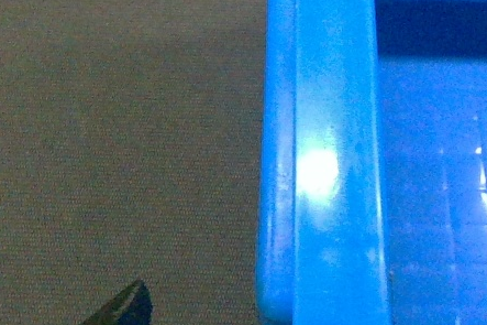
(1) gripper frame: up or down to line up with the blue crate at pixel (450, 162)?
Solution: down
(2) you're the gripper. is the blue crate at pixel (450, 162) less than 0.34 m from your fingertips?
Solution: yes
